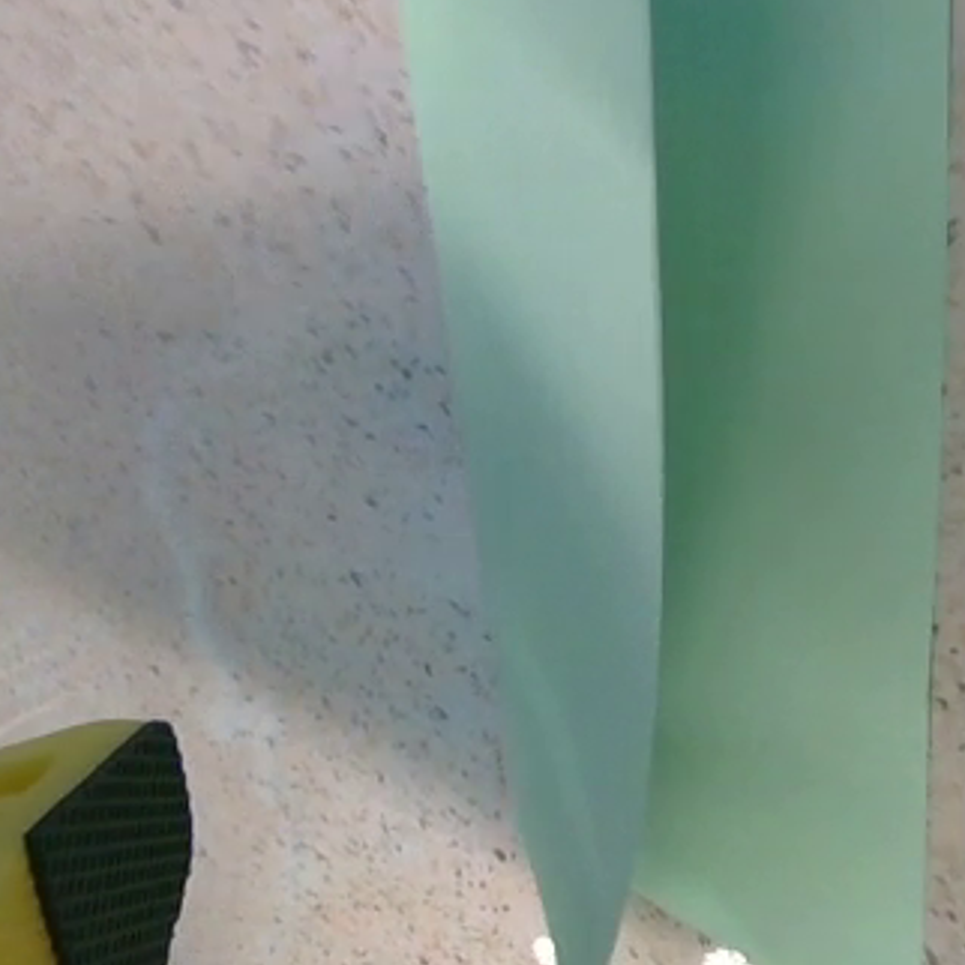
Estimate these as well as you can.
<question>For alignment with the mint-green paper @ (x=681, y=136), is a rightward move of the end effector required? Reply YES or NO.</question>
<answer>YES.</answer>
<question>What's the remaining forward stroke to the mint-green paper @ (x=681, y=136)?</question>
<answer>10.9 cm.</answer>
